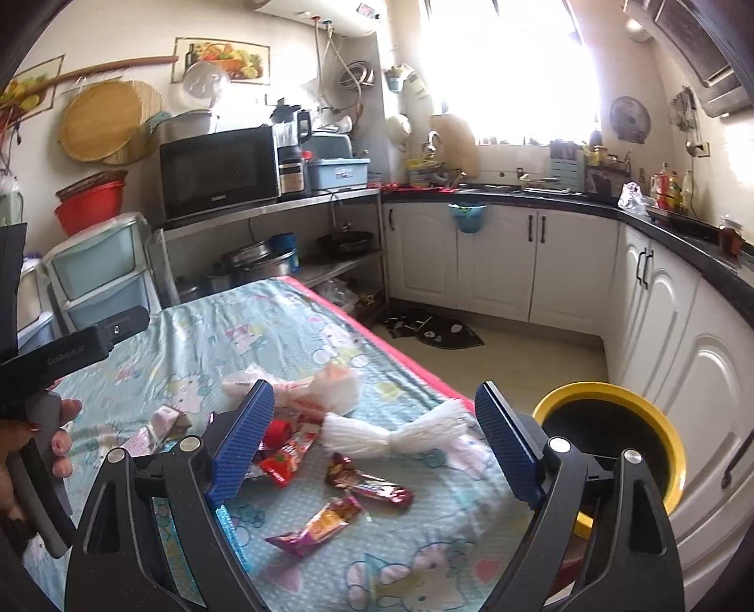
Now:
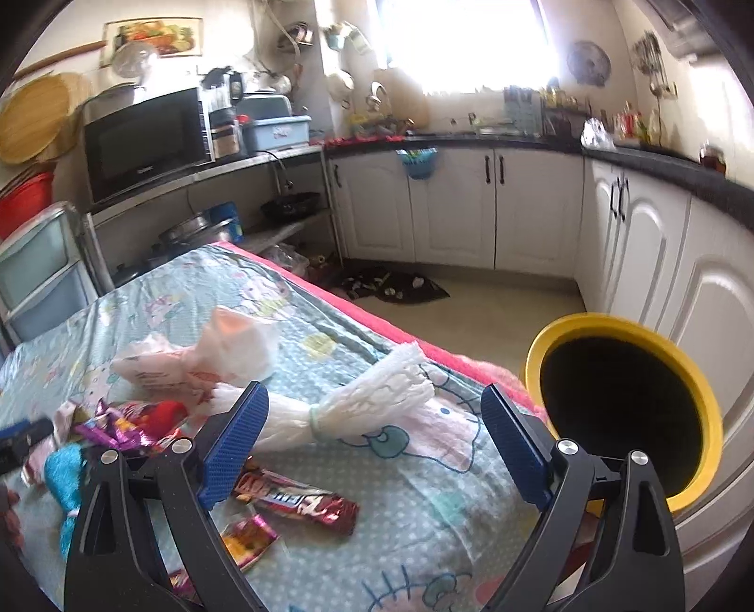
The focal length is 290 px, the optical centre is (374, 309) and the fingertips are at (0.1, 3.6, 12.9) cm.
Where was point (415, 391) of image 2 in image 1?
[456, 429]
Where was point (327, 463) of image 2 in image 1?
[395, 468]
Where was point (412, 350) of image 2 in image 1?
[458, 404]
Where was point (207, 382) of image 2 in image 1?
[309, 409]
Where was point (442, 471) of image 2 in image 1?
[465, 478]
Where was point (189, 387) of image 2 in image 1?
[290, 410]
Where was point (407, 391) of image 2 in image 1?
[451, 429]
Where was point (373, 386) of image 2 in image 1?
[432, 424]
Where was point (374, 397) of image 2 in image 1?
[432, 430]
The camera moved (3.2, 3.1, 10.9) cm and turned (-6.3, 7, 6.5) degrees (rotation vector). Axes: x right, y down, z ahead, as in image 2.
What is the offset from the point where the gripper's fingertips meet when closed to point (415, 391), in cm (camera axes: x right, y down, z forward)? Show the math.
In image 1: (456, 429)
Lens distortion: too large to triangulate
Depth by eye: about 15.1 cm
Right of the camera = (x - centre x) * depth / focal length = (415 - 374) * 15.1 / 290 = 2.1 cm
Down from the camera = (y - centre y) * depth / focal length = (391 - 309) * 15.1 / 290 = 4.3 cm
From the fingertips = (right, down, depth) - fingertips = (2.1, 4.3, 15.1) - (0.1, 3.6, 12.9) = (2.0, 0.7, 2.2) cm
Would closing now pinch that exact spot? no
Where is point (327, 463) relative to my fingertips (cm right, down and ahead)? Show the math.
In image 1: (395, 468)
Lens distortion: too large to triangulate
Depth by eye: about 15.3 cm
Right of the camera: about -2.8 cm
Down from the camera: about 9.2 cm
From the fingertips = (right, down, depth) - fingertips = (-2.8, 9.2, 15.3) - (0.1, 3.6, 12.9) = (-2.9, 5.6, 2.4) cm
Would closing now pinch that exact spot? no
